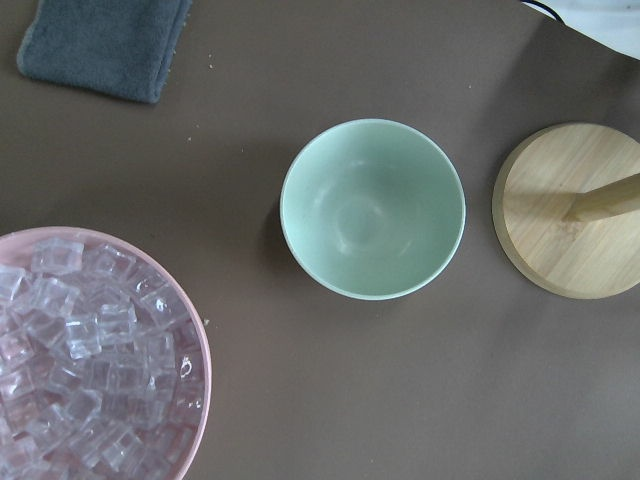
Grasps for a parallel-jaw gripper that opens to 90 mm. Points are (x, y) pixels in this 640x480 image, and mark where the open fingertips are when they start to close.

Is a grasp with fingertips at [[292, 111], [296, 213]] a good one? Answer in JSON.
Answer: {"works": false, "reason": "finger_hits_object"}

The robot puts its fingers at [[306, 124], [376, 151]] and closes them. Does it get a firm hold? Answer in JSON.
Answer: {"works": false, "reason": "slips"}

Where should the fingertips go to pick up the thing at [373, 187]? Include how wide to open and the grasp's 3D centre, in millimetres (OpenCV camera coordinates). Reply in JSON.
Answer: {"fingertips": [[252, 224], [356, 230]], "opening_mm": 81, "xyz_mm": [-13, -8, 360]}

